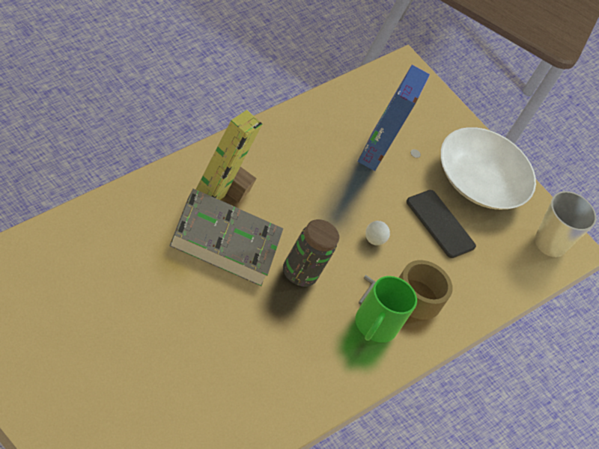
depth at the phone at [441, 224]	3.87 m.
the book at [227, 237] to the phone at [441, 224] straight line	0.44 m.
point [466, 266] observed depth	3.83 m.
